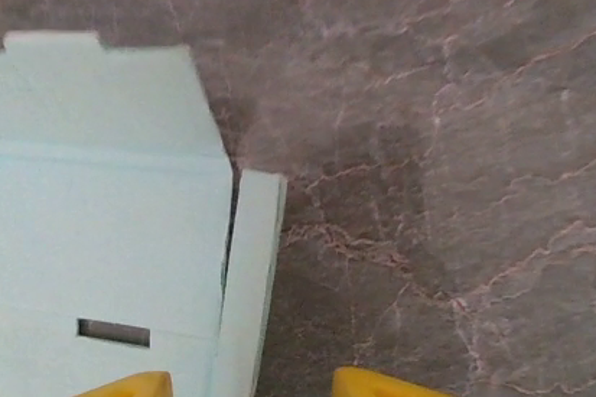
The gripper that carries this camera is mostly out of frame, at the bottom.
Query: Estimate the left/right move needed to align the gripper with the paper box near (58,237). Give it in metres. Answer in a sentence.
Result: The side offset from the fingertips to the paper box works out to 0.050 meters to the left.
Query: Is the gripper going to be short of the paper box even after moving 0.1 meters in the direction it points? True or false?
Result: False
